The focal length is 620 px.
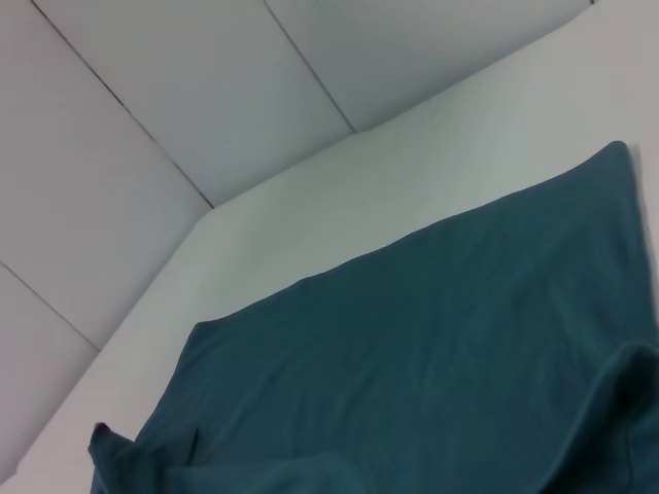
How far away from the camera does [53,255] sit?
0.970 m

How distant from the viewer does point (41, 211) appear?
0.971 m

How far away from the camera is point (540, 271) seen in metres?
0.463

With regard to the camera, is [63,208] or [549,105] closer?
[549,105]

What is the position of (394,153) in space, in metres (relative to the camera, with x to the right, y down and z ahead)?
(0.080, -0.129, 0.838)

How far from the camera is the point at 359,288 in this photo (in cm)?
61.4

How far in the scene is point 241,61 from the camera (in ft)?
3.214

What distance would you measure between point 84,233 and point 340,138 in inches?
17.48

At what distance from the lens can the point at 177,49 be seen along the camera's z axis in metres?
1.003

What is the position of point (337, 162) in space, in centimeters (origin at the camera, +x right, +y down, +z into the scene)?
(0.3, -13.6, 96.8)

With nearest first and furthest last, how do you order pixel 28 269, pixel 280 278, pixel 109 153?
pixel 280 278 → pixel 28 269 → pixel 109 153

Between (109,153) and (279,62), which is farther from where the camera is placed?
(109,153)

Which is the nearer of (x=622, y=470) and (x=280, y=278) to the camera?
(x=622, y=470)

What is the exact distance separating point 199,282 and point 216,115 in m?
0.309

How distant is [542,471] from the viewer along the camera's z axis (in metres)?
0.333

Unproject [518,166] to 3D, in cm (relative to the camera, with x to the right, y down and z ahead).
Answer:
(17.7, -8.1, 60.7)

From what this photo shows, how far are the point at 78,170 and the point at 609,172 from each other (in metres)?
0.838

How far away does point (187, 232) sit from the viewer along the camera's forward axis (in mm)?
1194

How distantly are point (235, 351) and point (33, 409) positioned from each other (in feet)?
1.318

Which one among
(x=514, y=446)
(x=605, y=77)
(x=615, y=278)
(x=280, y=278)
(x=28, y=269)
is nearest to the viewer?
(x=514, y=446)

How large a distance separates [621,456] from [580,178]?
273 mm

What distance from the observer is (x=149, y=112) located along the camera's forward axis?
111.8cm

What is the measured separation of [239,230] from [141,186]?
237 mm
